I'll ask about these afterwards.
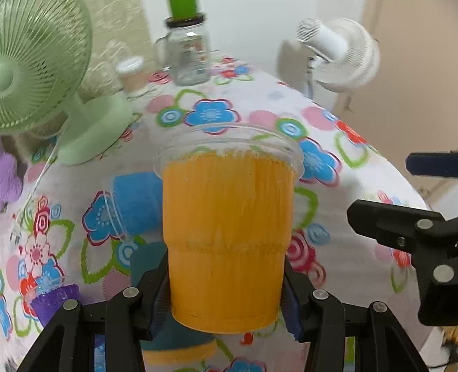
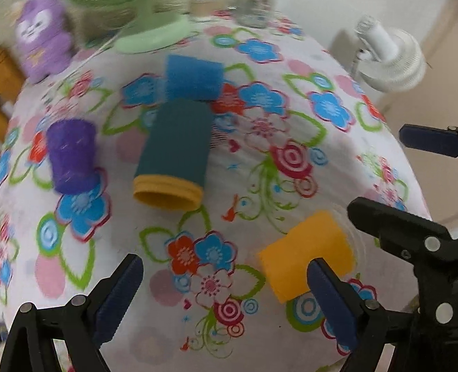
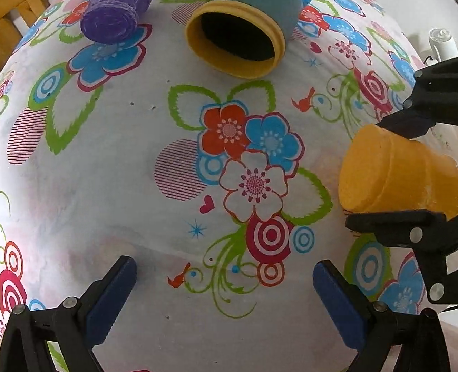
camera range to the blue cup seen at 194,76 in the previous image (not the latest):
22.4 cm
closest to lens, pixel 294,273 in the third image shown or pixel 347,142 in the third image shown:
pixel 294,273 in the third image shown
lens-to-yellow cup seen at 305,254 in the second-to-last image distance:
15.6 cm
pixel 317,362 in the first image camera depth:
4.1 cm
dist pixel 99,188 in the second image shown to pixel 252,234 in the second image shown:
18.3 cm
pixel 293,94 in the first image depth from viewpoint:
36.6 cm
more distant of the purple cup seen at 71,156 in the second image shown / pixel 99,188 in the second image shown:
pixel 99,188 in the second image shown
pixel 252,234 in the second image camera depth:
21.3 cm
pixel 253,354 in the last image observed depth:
10.3 cm
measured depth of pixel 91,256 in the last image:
10.6 cm
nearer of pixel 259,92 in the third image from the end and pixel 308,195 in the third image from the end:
pixel 308,195 in the third image from the end
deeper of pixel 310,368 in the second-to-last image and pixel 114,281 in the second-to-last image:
pixel 310,368 in the second-to-last image
